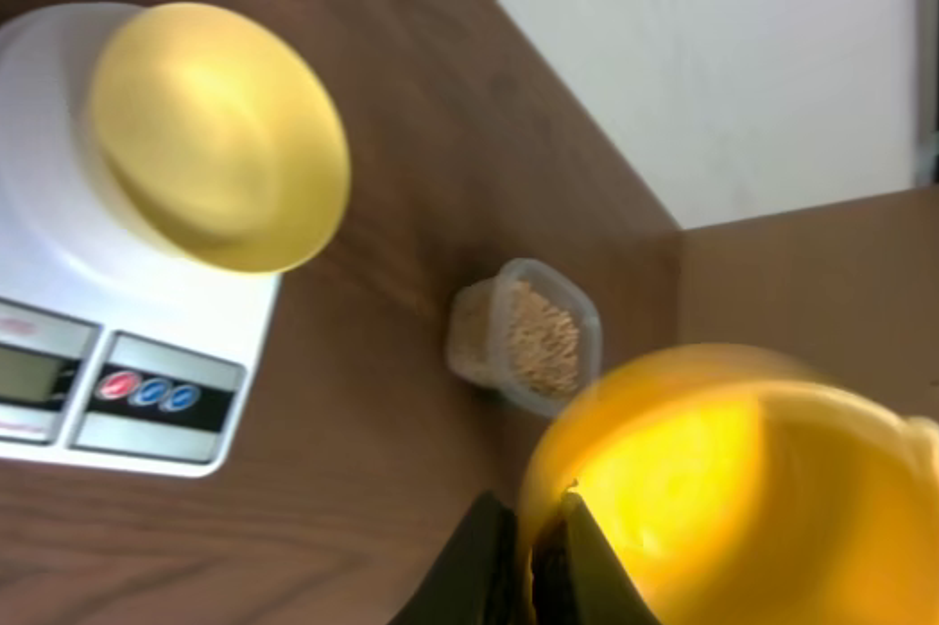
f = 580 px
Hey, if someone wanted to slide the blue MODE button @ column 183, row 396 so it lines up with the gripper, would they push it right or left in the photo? right
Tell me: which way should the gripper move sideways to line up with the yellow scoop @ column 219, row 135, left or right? left
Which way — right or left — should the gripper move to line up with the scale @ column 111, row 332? left
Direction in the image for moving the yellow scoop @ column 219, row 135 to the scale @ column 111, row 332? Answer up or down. down
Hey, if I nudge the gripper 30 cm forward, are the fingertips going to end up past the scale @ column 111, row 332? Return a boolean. true
